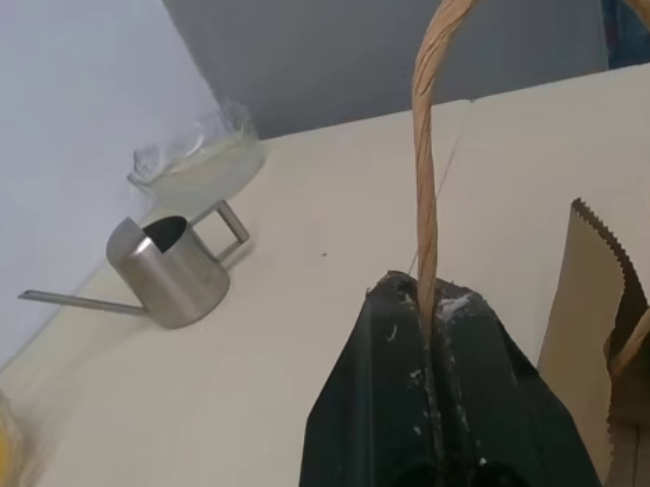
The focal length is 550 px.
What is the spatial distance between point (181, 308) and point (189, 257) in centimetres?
4.5

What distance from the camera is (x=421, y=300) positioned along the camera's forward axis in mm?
79

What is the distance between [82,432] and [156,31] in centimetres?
55.5

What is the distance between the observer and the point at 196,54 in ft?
2.663

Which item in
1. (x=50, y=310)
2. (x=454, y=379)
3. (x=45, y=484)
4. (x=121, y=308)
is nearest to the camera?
(x=454, y=379)

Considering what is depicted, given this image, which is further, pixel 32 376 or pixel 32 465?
pixel 32 376

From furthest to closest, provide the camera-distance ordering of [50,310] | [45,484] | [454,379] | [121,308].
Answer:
1. [50,310]
2. [121,308]
3. [45,484]
4. [454,379]

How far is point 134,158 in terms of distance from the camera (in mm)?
715

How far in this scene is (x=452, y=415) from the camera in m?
0.062

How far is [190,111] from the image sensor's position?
80.6cm

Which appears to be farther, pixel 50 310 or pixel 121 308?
pixel 50 310

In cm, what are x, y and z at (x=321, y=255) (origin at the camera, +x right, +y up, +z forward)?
(-0.3, -1.1, 47.8)

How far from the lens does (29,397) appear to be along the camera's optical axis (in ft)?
1.636

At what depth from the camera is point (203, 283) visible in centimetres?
47.5

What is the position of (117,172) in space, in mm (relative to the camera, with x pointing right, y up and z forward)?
(-255, 87, 694)

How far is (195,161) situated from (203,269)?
0.969 ft

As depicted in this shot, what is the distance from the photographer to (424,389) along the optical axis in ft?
0.210

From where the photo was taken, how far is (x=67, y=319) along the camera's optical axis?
0.592 m

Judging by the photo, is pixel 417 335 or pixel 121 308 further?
pixel 121 308

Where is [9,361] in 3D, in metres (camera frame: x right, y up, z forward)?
(-0.316, -0.119, 0.569)

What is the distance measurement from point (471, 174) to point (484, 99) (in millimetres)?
155

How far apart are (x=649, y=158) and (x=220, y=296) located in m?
0.365
